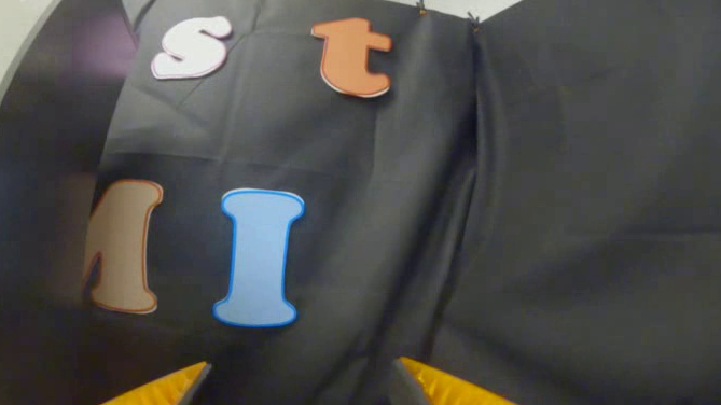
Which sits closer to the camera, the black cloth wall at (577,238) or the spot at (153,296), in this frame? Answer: The black cloth wall at (577,238).
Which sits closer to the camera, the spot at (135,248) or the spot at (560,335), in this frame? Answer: The spot at (560,335).
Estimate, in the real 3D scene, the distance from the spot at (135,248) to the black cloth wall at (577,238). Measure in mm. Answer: Roughly 840 mm.
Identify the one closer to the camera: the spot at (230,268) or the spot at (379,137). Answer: The spot at (230,268).
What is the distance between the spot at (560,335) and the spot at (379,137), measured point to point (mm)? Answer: Roughly 579 mm.
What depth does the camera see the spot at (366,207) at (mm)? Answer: Roughly 737 mm.
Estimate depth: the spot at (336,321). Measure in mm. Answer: Roughly 685 mm.
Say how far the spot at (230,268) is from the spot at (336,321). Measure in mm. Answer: Roughly 251 mm.
